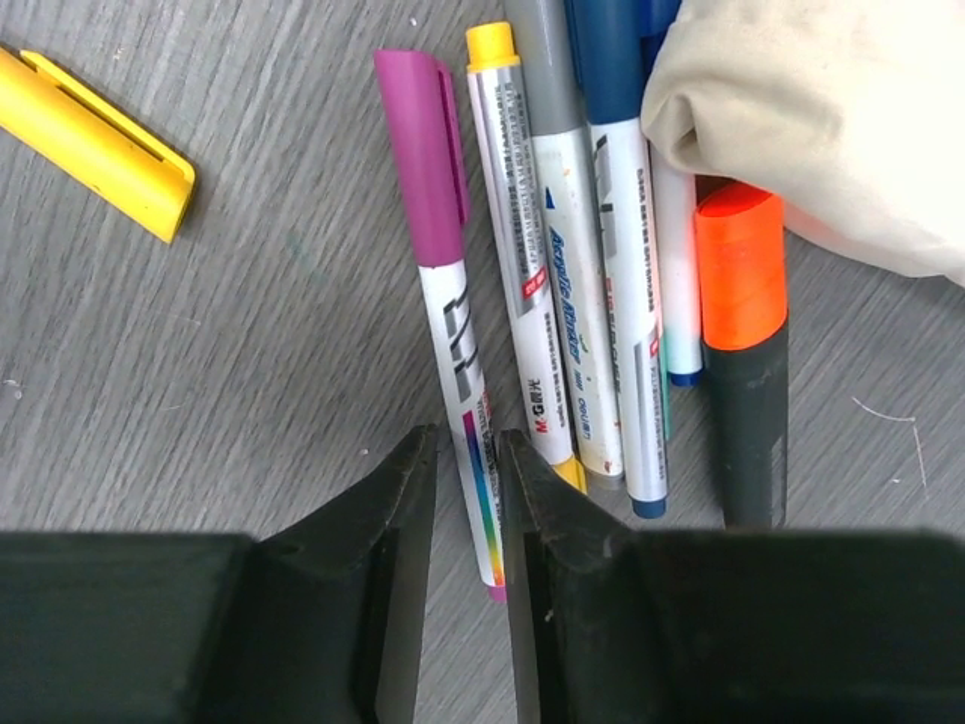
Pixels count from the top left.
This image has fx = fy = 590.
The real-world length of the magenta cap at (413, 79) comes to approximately 1.6 inches.
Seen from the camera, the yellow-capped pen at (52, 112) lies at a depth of 4.0 inches.
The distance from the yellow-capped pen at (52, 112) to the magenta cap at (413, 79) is 2.5 inches.
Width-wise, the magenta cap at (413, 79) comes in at 0.5 inches.
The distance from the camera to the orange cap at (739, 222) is 4.9 inches.
